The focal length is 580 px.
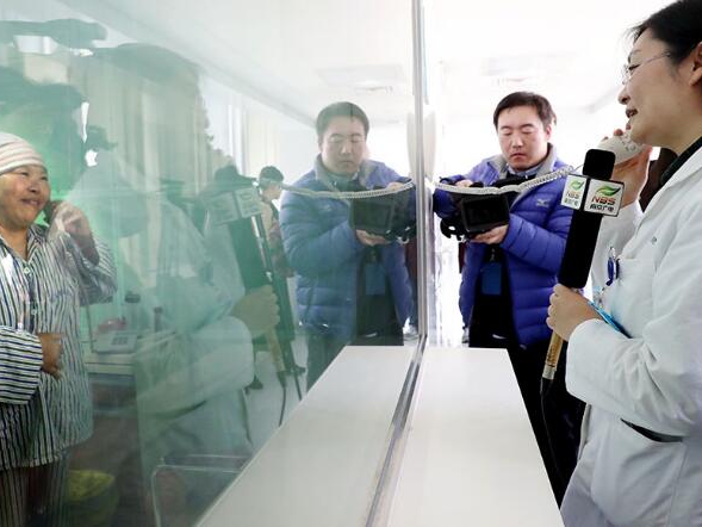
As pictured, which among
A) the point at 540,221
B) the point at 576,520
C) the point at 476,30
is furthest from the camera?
the point at 476,30

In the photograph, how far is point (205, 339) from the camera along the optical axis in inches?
11.2

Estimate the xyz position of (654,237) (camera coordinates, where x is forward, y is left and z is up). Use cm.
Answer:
(82, -42, 4)

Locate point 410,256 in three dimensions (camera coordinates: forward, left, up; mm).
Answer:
(1506, -152, 17)

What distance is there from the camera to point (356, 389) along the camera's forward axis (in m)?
0.70

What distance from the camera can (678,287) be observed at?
688 mm

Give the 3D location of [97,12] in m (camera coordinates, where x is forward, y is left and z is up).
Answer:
(0.20, 0.09, 0.09)

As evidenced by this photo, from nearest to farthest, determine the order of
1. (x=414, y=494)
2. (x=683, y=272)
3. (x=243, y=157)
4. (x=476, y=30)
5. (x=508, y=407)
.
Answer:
(x=243, y=157) → (x=683, y=272) → (x=414, y=494) → (x=508, y=407) → (x=476, y=30)

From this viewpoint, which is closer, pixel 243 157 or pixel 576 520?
pixel 243 157

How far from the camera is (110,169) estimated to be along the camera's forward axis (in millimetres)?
205

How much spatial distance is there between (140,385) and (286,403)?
0.20 metres

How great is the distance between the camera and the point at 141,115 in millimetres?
229

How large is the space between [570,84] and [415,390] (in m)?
6.19

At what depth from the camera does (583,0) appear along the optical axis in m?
4.16

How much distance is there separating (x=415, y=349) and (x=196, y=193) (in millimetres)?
1278

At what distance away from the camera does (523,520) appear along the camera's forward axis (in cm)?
78

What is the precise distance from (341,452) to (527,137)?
1738 mm

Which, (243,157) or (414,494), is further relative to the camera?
(414,494)

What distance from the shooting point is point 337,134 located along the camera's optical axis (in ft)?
2.04

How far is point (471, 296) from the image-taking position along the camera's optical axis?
6.59 ft

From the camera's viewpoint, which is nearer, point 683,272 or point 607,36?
point 683,272

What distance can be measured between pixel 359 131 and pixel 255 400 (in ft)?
1.52

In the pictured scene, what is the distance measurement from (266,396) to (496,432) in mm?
816
